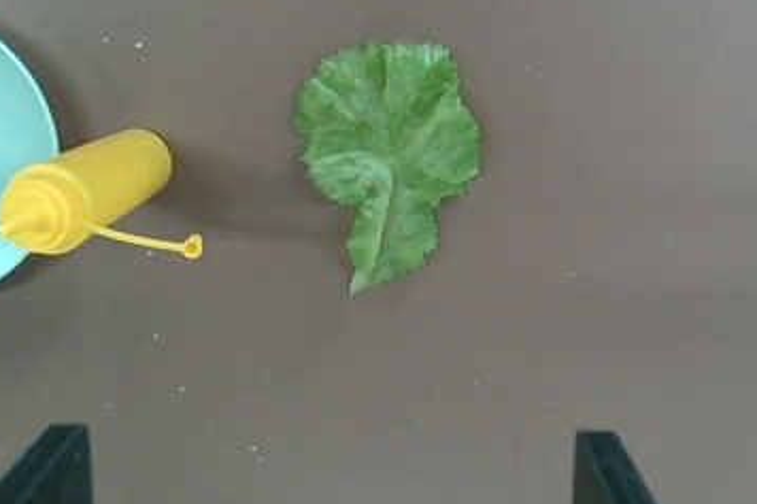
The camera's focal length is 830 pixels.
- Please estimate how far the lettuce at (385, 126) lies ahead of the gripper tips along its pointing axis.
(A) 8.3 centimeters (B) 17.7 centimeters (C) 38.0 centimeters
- (C) 38.0 centimeters
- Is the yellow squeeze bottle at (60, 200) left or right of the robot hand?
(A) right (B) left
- (B) left
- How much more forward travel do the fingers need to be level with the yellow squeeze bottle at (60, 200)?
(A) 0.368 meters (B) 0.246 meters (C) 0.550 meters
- (B) 0.246 meters
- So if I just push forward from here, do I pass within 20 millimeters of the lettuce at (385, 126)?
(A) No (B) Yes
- (A) No
